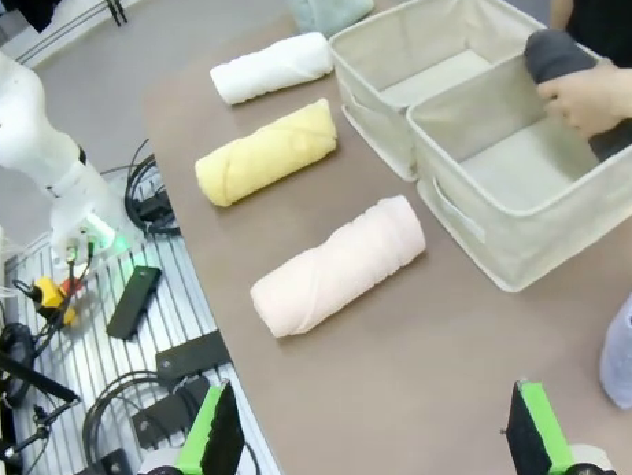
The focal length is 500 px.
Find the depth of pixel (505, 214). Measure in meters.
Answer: 0.463
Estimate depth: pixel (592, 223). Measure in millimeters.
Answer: 529
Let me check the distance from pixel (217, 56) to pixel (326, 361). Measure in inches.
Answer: 30.2
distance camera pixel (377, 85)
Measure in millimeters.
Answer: 823
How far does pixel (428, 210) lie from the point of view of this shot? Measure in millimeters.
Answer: 664
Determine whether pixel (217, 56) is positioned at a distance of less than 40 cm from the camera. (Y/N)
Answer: N
